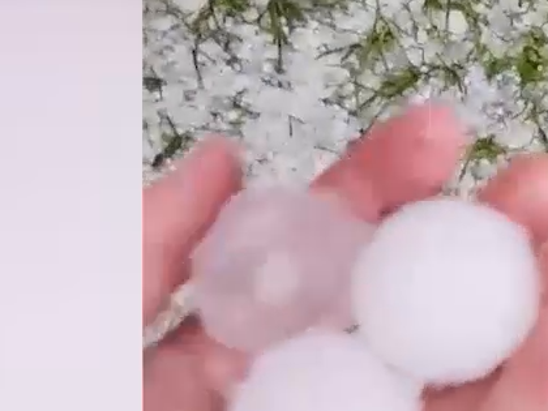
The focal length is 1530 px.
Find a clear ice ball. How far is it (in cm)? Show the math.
Location: (275, 266)
Edges: (201, 321), (350, 212)
Span in the image = sqrt((350 - 201)^2 + (321 - 212)^2) = 185 px
Real span: about 3.5 cm
Depth = focal length * real span / span in the image = 1530 * 3.5 / 185 = 28.9 cm
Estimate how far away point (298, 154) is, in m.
0.29
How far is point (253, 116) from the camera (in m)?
0.29
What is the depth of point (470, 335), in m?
0.29
